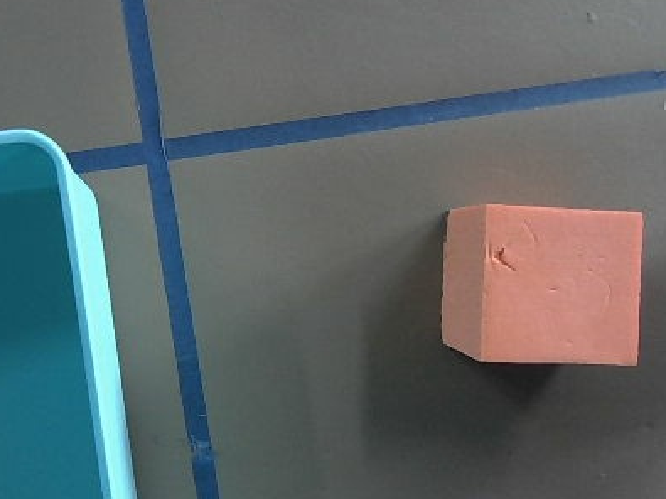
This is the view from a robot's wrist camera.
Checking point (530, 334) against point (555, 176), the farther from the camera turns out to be point (555, 176).
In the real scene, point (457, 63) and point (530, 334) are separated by 131 mm, point to point.
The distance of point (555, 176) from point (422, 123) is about 66 mm.
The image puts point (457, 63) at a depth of 362 mm.
